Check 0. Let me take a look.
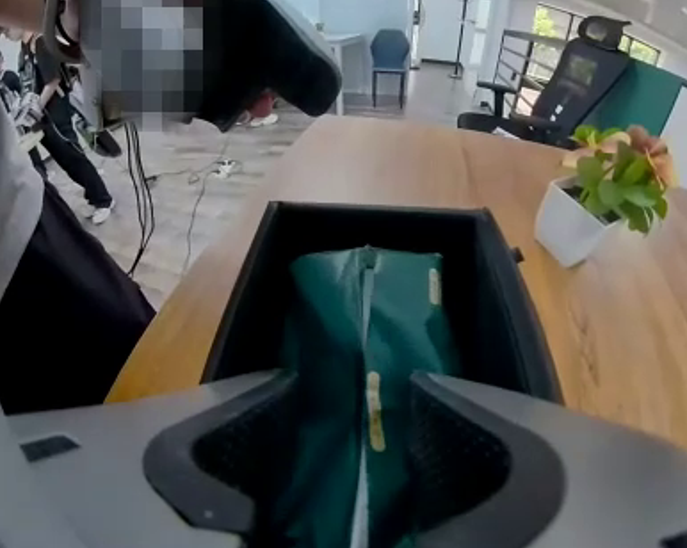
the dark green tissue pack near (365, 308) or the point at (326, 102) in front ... The point at (326, 102)
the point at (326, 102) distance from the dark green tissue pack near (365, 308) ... 0.090 m
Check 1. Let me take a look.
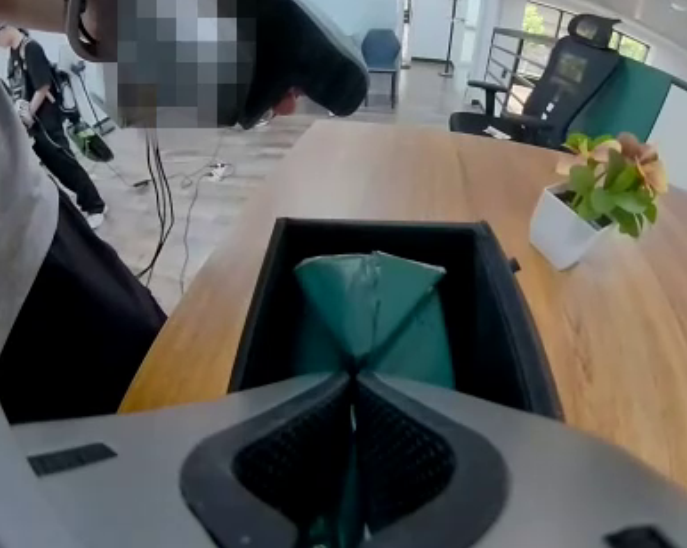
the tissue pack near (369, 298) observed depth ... 0.130 m
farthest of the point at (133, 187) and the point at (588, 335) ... The point at (133, 187)
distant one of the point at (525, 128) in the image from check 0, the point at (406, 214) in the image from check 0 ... The point at (525, 128) in the image from check 0
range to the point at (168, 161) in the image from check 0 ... 2.037 m
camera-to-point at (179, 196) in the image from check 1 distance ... 1.693 m
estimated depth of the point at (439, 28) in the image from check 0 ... 3.143 m
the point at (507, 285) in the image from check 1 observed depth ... 0.122 m
